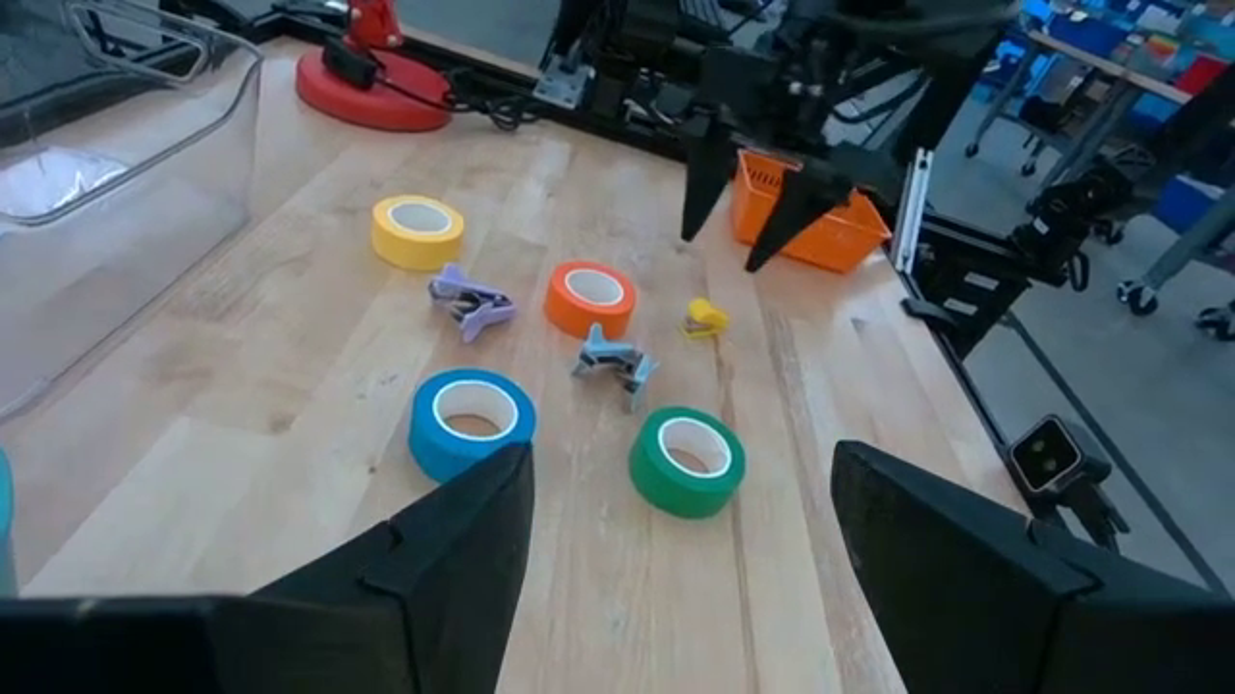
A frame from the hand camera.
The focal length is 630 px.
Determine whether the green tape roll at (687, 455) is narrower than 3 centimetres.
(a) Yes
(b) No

b

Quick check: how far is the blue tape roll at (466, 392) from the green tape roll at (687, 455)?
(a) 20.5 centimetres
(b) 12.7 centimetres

b

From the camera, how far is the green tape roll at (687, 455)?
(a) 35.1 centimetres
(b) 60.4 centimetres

a

